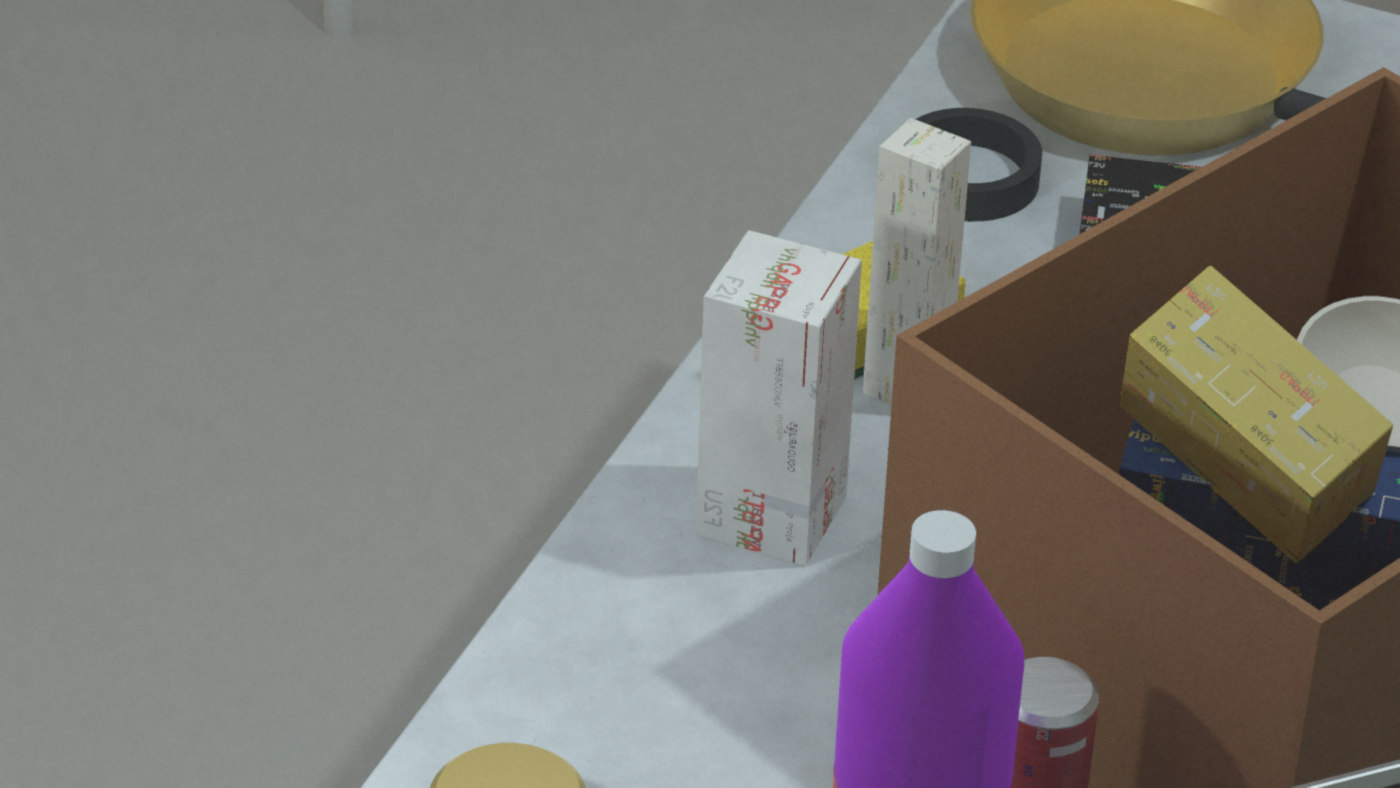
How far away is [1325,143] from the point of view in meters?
2.288

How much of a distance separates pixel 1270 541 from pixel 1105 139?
1.785 ft

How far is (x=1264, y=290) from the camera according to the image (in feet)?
7.626

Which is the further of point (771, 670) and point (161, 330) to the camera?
point (161, 330)

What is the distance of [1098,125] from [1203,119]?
6.9 centimetres

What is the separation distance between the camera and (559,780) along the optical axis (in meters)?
2.084

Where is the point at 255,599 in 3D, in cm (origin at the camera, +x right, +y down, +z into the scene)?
(-37.1, 17.2, 326.3)

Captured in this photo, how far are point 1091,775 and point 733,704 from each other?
0.206 metres

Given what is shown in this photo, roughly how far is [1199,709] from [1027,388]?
0.822 feet

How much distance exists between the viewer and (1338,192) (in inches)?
91.61

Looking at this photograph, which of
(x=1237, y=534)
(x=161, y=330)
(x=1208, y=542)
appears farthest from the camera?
(x=161, y=330)

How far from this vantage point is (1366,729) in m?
2.017

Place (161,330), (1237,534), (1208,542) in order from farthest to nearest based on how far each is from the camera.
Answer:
(161,330) → (1237,534) → (1208,542)

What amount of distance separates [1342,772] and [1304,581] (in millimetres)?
140

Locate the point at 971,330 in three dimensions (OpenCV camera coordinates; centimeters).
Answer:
(14.8, -3.5, 212.7)

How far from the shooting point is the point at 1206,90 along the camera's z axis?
8.736ft

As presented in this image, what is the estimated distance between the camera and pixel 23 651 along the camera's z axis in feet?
10.520

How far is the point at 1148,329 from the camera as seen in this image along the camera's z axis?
2060mm

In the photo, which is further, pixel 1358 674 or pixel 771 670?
pixel 771 670

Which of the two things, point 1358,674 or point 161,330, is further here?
point 161,330

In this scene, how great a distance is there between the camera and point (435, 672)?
10.498 feet

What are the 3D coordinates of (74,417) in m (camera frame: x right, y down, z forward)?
(-0.551, 0.021, 3.443)

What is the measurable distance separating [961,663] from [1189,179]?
0.471m
